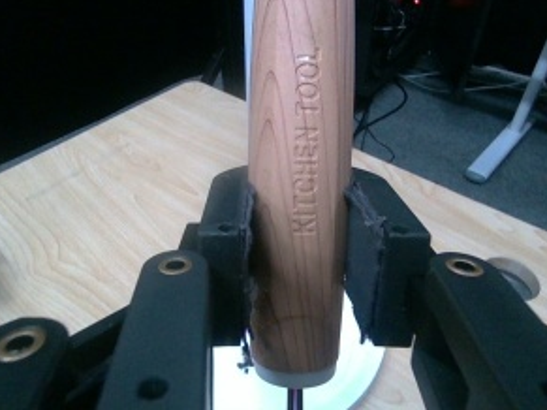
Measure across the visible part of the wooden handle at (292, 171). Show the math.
True span ≈ 2.3 cm
Edges: (248, 170), (348, 173)
Span in the image = √((348 - 248)² + (173 - 170)²) = 100 px
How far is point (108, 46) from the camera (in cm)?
133.4
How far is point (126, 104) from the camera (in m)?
1.501
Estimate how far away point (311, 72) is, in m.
0.086
